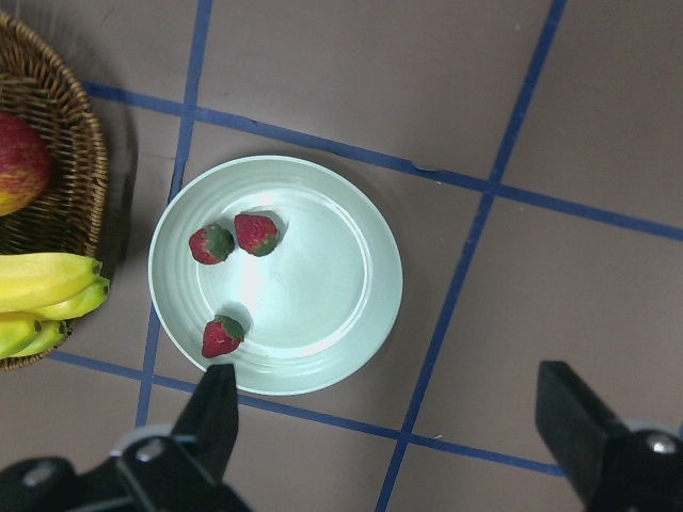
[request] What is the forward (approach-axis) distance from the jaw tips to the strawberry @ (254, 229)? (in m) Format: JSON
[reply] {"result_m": 0.222}
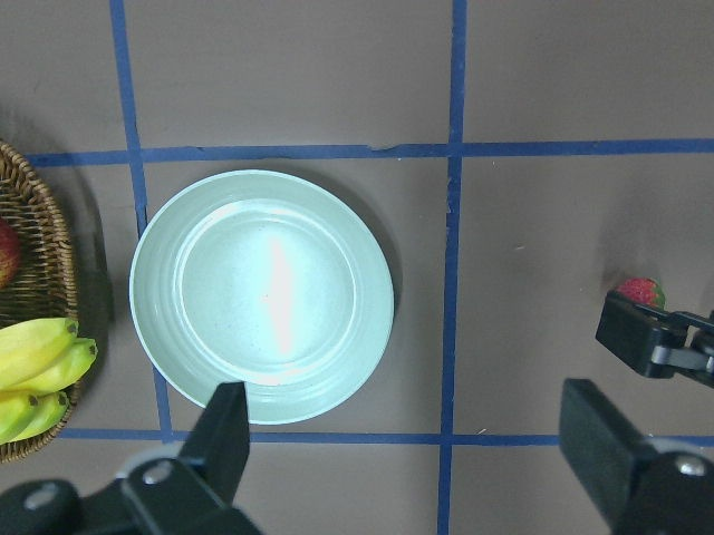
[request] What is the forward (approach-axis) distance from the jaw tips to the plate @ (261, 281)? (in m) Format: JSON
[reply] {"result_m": 0.246}
